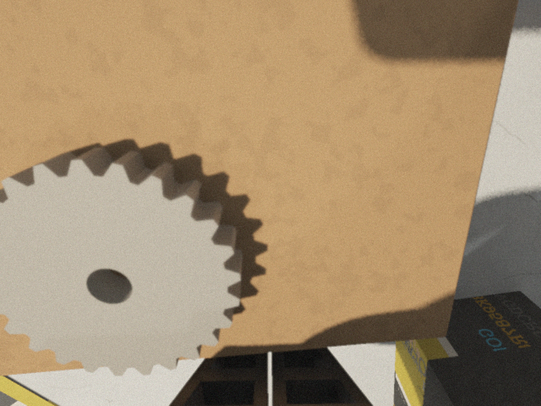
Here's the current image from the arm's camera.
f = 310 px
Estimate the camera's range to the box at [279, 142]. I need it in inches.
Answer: Approximately 2.2 in.
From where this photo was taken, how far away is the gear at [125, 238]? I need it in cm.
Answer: Approximately 5.5 cm.
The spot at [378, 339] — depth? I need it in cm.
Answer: Approximately 7.9 cm.
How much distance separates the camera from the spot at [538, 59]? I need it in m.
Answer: Approximately 0.088 m.
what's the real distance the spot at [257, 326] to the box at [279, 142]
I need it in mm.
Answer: Approximately 45 mm.
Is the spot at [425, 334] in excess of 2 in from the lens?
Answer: Yes.
